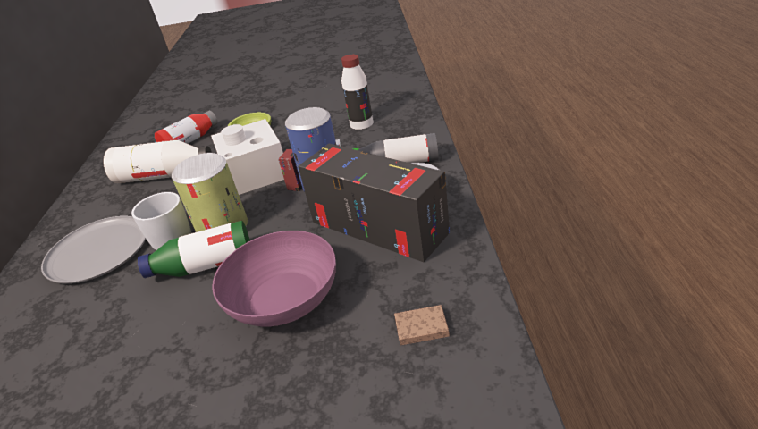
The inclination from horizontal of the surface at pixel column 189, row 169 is 0 deg.
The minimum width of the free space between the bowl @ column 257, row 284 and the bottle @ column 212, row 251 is 2.0 cm.
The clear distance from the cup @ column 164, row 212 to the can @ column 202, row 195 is 0.8 cm.
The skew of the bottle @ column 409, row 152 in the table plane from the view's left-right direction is 2 deg.
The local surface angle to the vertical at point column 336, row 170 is 90 deg.
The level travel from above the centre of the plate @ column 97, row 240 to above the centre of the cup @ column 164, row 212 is 10.8 cm.
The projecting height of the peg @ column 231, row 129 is 2.0 cm.
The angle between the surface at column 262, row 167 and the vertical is 0 deg.
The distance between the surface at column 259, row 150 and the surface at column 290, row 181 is 6.9 cm.
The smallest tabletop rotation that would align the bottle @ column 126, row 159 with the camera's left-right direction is 1 deg.
